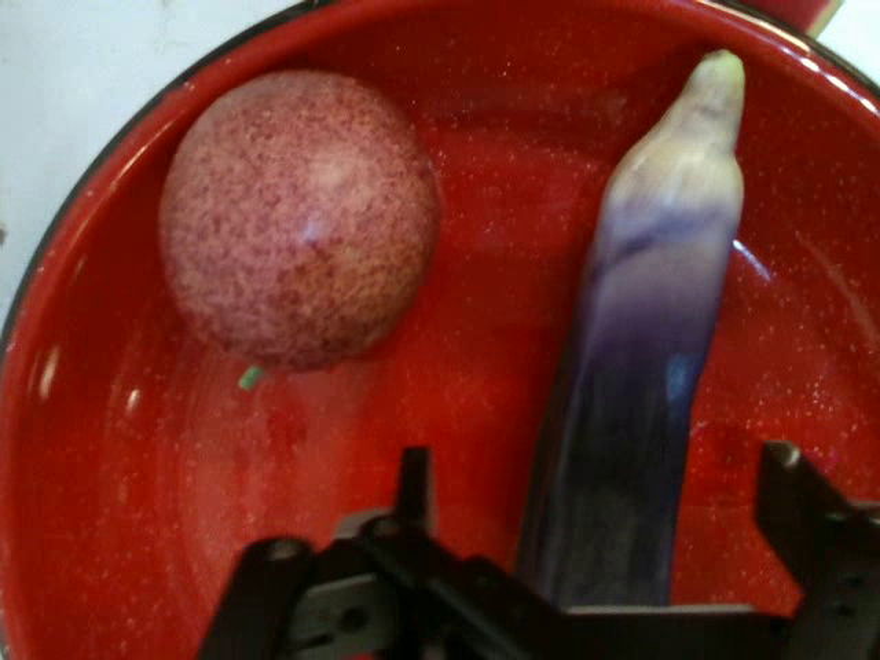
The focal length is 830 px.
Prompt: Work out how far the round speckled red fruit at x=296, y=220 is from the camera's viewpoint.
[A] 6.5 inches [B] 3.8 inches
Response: A

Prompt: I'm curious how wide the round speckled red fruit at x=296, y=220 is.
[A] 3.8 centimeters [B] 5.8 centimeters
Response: B

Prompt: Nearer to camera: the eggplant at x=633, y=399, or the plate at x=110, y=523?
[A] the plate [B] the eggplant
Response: B

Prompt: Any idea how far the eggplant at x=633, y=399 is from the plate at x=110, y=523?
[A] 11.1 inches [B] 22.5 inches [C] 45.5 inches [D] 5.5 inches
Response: D

